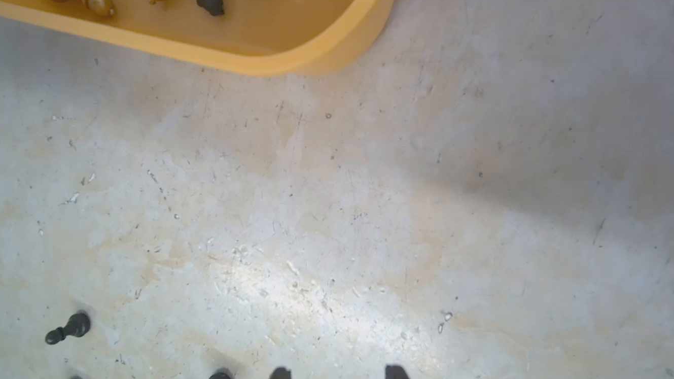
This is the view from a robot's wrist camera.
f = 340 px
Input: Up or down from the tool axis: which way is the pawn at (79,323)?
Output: Down.
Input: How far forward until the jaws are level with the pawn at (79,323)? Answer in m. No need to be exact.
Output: 0.10 meters.
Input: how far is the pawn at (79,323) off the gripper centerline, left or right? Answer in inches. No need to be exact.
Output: Left: 7 inches.
